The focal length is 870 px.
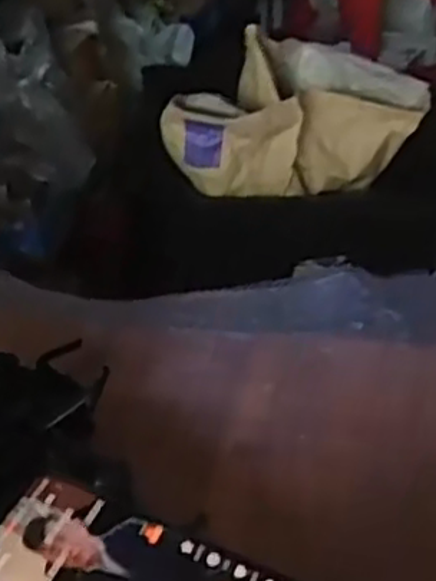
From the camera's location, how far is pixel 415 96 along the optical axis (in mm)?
1268

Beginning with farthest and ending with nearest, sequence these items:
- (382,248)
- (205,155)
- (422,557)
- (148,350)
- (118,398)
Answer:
(382,248), (205,155), (148,350), (118,398), (422,557)

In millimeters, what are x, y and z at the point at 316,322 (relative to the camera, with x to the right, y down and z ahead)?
(66, 22, 601)

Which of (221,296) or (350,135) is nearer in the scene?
(221,296)

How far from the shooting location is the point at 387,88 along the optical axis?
1270 millimetres

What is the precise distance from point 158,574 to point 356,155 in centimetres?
96.9

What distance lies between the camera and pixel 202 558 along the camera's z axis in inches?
15.40

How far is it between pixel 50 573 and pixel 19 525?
0.099 feet

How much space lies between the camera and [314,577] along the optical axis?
1.319ft

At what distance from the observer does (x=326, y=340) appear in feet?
1.897

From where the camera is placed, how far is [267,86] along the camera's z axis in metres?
1.271

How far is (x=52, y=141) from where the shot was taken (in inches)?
50.26

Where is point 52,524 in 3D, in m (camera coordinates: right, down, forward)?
(-0.077, 0.108, 0.389)

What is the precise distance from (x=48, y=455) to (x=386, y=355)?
0.815 feet

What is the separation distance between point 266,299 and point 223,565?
284mm

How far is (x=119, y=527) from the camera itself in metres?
0.396

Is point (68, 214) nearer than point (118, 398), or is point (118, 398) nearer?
point (118, 398)

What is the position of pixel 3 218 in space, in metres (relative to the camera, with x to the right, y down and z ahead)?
(-0.289, -0.096, 1.175)

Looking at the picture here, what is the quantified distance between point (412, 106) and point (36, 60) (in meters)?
0.544

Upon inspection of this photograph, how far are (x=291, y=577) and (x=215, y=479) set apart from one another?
8.6 centimetres

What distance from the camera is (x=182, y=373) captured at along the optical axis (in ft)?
1.849

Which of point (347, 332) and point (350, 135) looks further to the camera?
point (350, 135)

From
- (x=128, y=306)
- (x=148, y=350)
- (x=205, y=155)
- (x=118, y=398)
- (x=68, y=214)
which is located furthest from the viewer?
(x=68, y=214)
